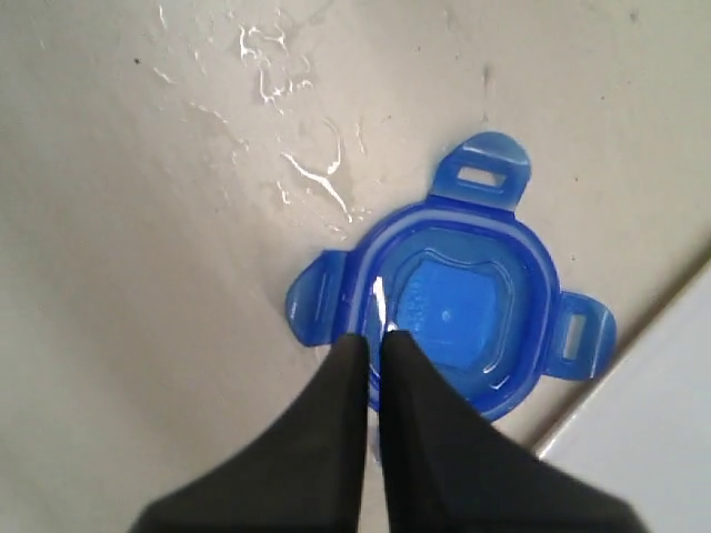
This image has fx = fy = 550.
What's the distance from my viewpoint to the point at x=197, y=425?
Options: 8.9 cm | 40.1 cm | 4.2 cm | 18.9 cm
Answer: 18.9 cm
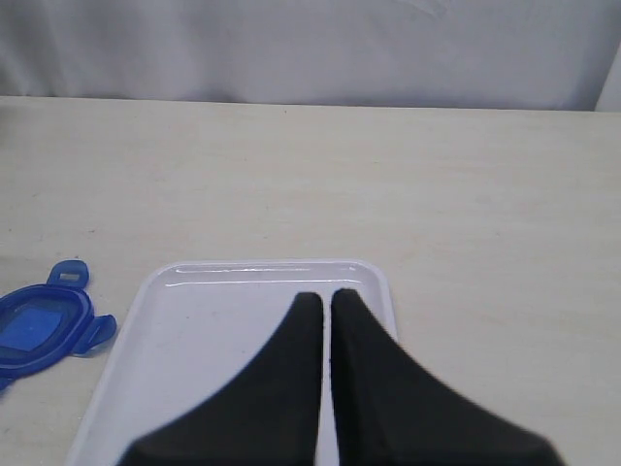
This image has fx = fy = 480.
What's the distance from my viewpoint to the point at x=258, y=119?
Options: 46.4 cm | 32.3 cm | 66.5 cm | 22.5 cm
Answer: 66.5 cm
